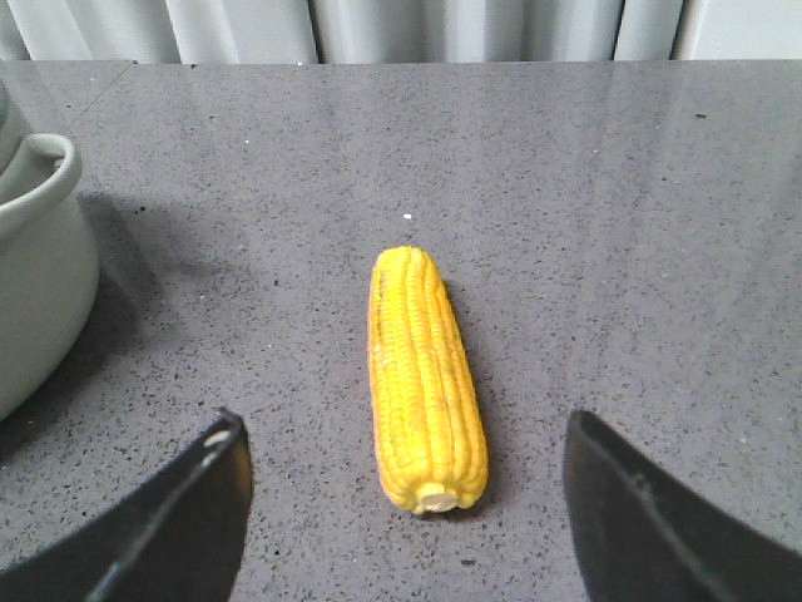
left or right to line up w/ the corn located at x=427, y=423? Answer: I'd say right.
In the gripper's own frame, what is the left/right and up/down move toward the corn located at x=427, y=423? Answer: The gripper should go 1.1 cm to the right and 7.7 cm down.
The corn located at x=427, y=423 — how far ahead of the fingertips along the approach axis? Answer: Looks like 13.0 cm.
